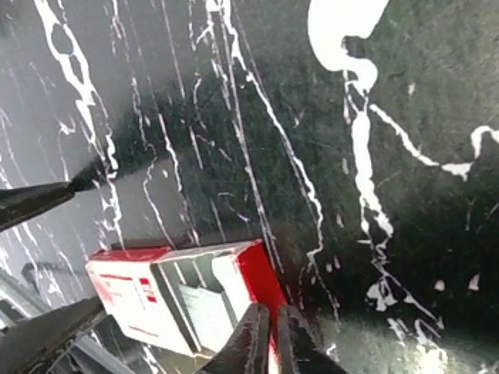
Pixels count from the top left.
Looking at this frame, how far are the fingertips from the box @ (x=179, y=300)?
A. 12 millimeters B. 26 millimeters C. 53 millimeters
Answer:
C
